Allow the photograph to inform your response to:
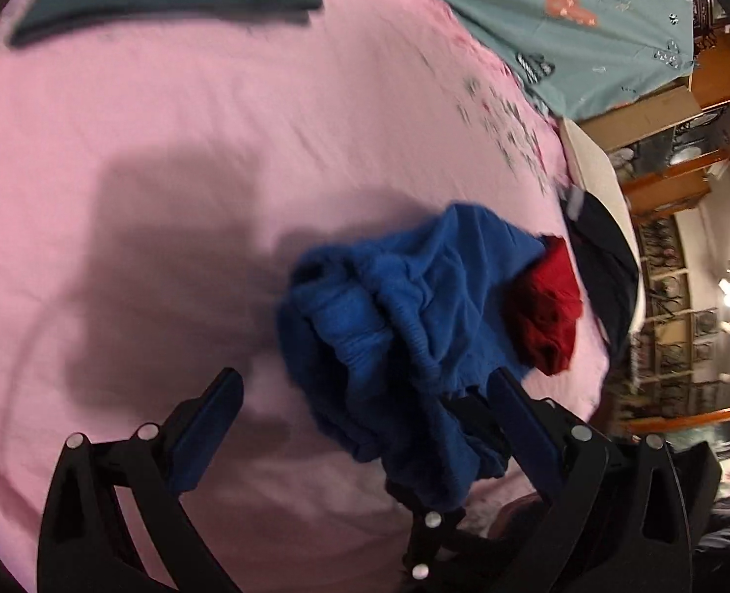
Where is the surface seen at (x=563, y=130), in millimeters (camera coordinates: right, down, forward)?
(616, -503, 684)

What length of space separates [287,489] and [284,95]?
9.76 inches

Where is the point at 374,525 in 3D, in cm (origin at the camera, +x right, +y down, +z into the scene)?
(0.7, 15.7, 16.4)

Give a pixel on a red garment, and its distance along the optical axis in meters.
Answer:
(545,306), 0.252 meters

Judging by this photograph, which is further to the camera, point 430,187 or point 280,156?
point 430,187

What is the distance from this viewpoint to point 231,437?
0.423 feet

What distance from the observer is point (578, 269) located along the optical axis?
2.149 feet

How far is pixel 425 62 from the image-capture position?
0.292m

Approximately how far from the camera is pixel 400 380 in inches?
5.11

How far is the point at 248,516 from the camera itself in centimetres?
12.2

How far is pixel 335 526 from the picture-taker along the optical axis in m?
0.149

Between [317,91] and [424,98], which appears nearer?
[317,91]

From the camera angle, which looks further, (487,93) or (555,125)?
(555,125)

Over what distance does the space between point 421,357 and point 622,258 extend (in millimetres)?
792

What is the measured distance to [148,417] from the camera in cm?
10.6

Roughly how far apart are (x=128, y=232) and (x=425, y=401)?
0.522ft

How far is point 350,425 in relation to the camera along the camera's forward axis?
0.438 feet

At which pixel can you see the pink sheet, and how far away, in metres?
(166,143), 0.124 metres

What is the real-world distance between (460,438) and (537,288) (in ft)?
0.656
